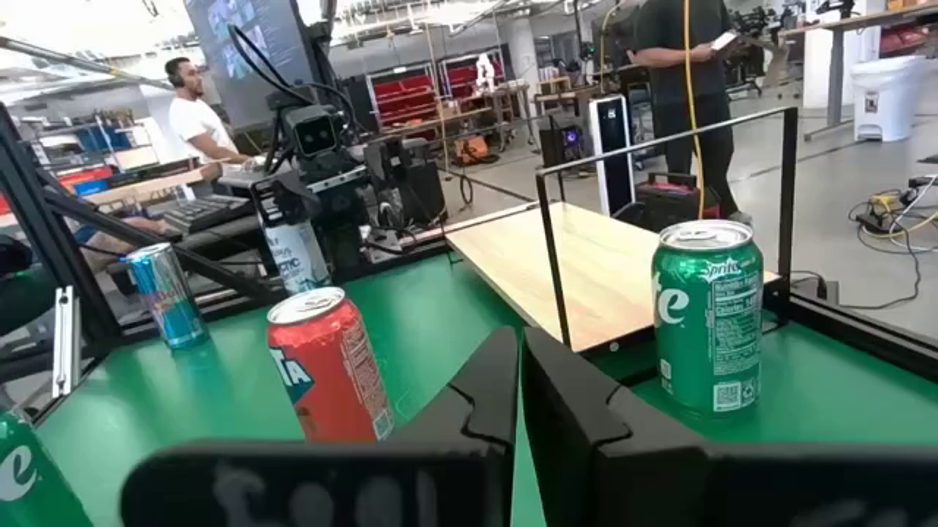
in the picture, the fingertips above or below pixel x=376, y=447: Above
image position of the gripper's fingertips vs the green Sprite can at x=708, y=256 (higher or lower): Lower
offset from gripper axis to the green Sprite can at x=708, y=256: Right 12.7 cm; down 3.8 cm
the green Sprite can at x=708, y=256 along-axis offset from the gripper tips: 16.6 cm
